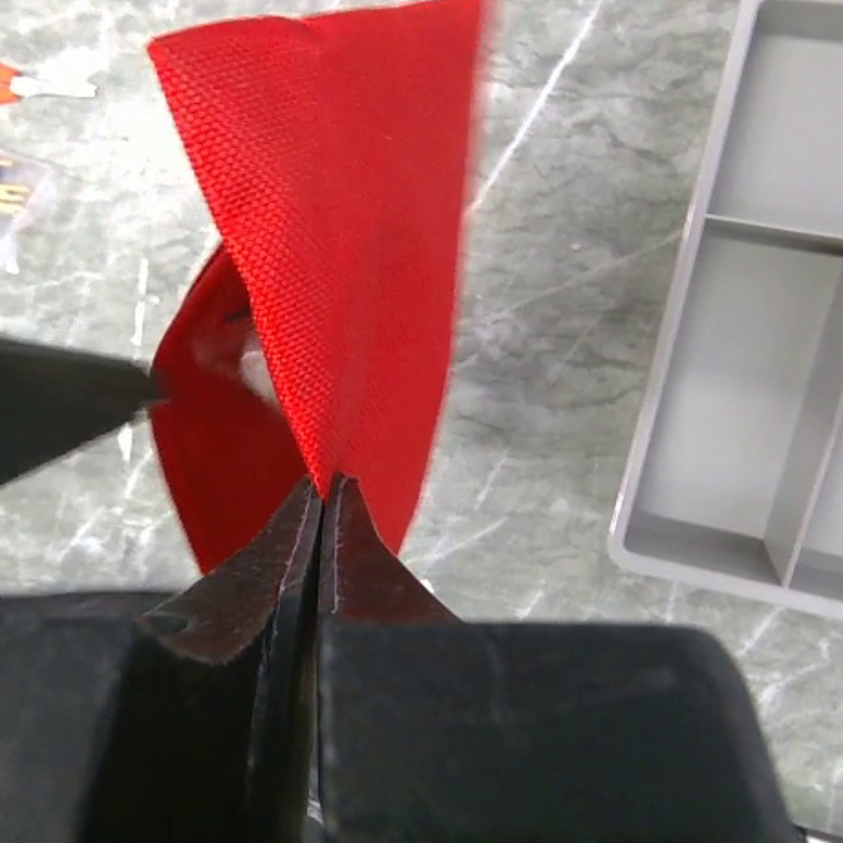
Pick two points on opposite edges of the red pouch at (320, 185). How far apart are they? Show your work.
True span ≈ 8.9 cm
Endpoints: (319, 17), (323, 492)
Apparent span = √((323 − 319)² + (492 − 17)²) = 475 px
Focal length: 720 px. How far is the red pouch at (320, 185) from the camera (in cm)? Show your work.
Depth = focal length × true span / apparent span = 720 × 8.9 / 475 = 13.5 cm
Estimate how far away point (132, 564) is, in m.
0.406
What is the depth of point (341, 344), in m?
0.132
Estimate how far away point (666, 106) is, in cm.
30.5
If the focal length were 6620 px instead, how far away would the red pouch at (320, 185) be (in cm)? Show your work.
Depth = focal length × true span / apparent span = 6620 × 8.9 / 475 = 124.0 cm
